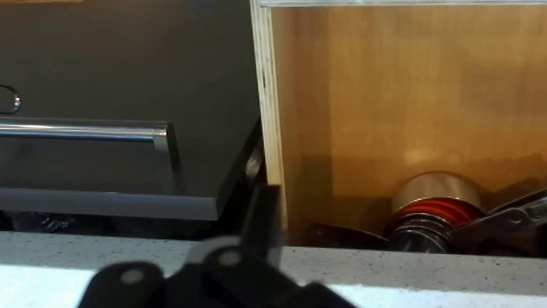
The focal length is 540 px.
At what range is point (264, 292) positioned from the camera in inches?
3.97

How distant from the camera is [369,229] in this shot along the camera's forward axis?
488mm

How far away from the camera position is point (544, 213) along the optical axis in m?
0.375

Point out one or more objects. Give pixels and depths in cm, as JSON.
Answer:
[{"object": "silver utensil", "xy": [536, 213], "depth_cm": 37.8}]

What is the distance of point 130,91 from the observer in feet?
1.838

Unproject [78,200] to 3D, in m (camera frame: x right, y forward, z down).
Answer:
(-0.134, 0.389, 0.032)

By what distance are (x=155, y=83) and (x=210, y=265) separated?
48.3 centimetres

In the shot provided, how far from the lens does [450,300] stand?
315 mm

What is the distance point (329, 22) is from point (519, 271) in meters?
0.223

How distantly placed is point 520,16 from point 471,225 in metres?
0.160

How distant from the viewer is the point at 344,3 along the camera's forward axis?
0.311 meters

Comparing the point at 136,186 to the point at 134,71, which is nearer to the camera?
the point at 136,186

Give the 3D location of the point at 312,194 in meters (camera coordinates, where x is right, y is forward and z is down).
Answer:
(0.034, 0.462, 0.035)

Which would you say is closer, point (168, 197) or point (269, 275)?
point (269, 275)

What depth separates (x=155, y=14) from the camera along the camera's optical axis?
88.7cm

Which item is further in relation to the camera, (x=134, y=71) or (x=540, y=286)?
(x=134, y=71)

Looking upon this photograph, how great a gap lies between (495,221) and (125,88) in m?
0.385

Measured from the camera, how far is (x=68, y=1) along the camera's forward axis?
126.9 cm
